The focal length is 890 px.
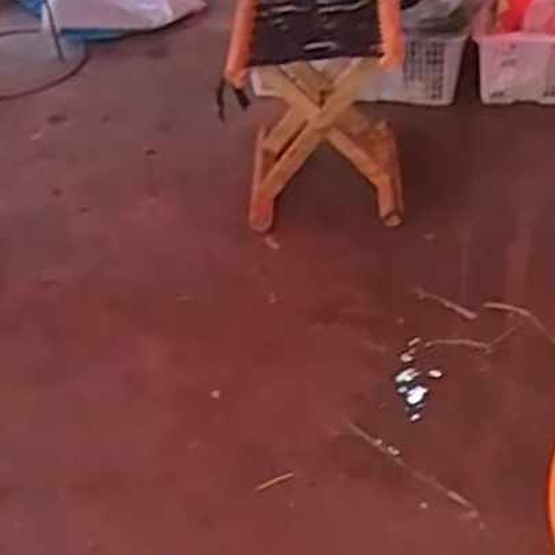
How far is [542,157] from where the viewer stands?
6.085 ft

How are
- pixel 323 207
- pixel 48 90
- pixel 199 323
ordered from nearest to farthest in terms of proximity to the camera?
pixel 199 323
pixel 323 207
pixel 48 90

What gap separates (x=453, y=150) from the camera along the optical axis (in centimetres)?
189.0

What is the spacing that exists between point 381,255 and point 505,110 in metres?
0.543

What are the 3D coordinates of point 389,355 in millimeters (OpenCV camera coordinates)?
(172, 120, 1354)

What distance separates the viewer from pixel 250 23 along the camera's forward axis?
1538 mm

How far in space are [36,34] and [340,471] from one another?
1486 millimetres

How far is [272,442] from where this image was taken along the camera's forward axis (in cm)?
121.5

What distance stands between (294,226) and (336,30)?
0.332 metres

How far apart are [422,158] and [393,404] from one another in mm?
763

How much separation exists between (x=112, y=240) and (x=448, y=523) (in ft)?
2.715

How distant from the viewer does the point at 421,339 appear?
4.454 feet

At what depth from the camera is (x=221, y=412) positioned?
1283 millimetres

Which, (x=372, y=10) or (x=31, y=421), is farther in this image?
(x=372, y=10)

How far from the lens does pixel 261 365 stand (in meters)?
1.346

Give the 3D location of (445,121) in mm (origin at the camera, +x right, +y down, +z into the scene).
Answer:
(346, -319, 1859)

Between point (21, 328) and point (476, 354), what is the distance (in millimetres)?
715

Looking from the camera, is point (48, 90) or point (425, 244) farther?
point (48, 90)

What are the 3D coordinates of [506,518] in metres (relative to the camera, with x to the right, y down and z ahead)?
(0.284, 0.298, 1.077)

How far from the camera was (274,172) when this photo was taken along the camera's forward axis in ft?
5.262

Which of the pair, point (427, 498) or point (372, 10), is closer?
point (427, 498)

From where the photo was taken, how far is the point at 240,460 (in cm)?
120.6

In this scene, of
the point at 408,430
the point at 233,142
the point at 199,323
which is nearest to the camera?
the point at 408,430
